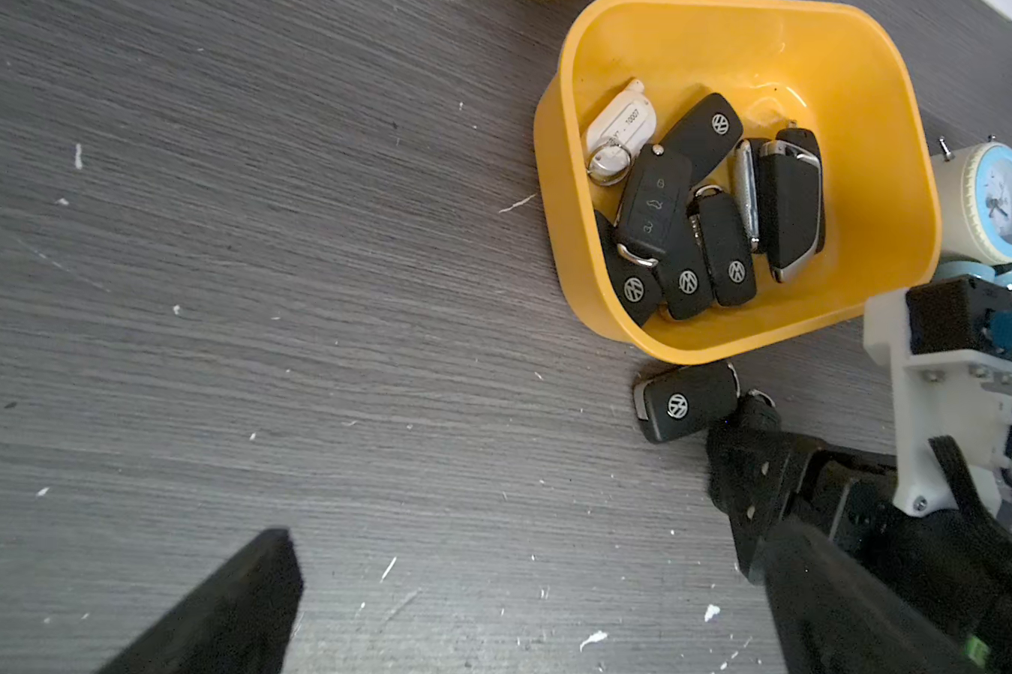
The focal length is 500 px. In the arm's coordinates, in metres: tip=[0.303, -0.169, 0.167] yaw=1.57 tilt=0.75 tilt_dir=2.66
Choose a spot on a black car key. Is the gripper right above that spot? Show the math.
Black car key: pixel (687, 397)
Where the gripper would land: (395, 451)
Error right in the image ~ 0.153 m
Error up in the image ~ 0.021 m
Image right, in the arm's axes = (cos(yaw), sin(yaw)) = (cos(1.57), sin(1.57)) = (0.001, 1.000)
Image up, in the arm's axes = (-sin(yaw), cos(yaw)) = (-1.000, 0.001)
Move = error right * image right + error up * image up = 0.153 * (0.001, 1.000) + 0.021 * (-1.000, 0.001) = (-0.021, 0.153) m
New position = tip + move = (0.303, -0.169) + (-0.021, 0.153) = (0.282, -0.016) m
Distance to move = sqrt((-0.021)**2 + 0.153**2) = 0.154 m
Lined up (within 0.02 m)? 0.154 >= 0.02, so no
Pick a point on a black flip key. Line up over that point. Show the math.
Black flip key: pixel (707, 132)
Where the gripper would land: (395, 451)
Error right in the image ~ 0.173 m
Error up in the image ~ 0.167 m
Image right, in the arm's axes = (cos(yaw), sin(yaw)) = (cos(1.57), sin(1.57)) = (0.001, 1.000)
Image up, in the arm's axes = (-sin(yaw), cos(yaw)) = (-1.000, 0.001)
Move = error right * image right + error up * image up = 0.173 * (0.001, 1.000) + 0.167 * (-1.000, 0.001) = (-0.167, 0.173) m
New position = tip + move = (0.303, -0.169) + (-0.167, 0.173) = (0.136, 0.004) m
Distance to move = sqrt((-0.167)**2 + 0.173**2) = 0.240 m
Already lined up (within 0.02 m)? 0.240 >= 0.02, so no
